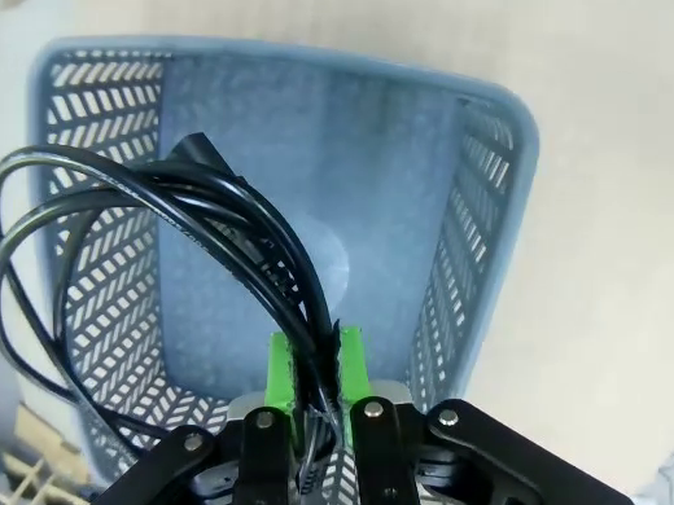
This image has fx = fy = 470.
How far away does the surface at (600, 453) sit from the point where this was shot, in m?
About 0.373 metres

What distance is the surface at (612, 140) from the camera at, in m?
About 0.267 metres

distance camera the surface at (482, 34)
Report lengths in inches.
About 10.0 inches

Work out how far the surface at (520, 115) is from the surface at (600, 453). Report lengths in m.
About 0.377 metres

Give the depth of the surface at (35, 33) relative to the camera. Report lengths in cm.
About 109.2 centimetres

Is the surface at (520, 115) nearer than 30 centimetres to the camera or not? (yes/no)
Yes

